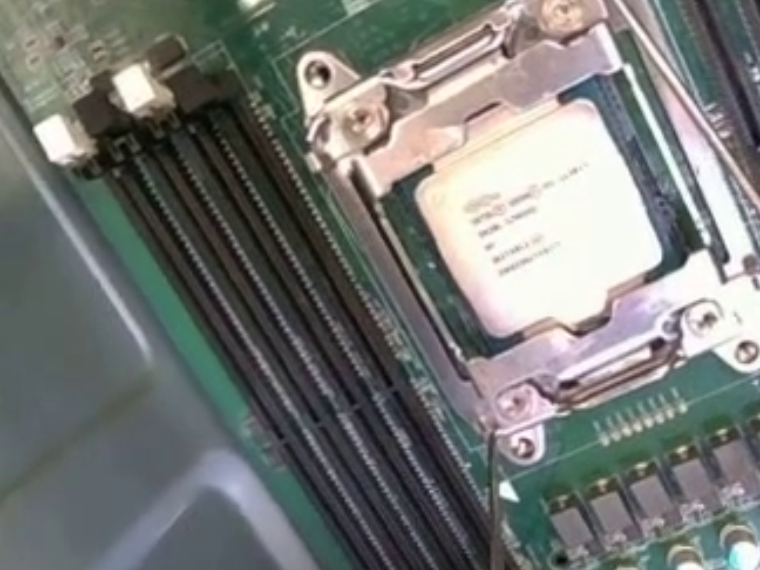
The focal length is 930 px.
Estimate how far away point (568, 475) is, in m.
0.223
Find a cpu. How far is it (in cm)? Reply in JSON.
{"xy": [540, 233], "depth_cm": 19.4}
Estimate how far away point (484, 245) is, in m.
0.196
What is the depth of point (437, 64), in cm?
18.4
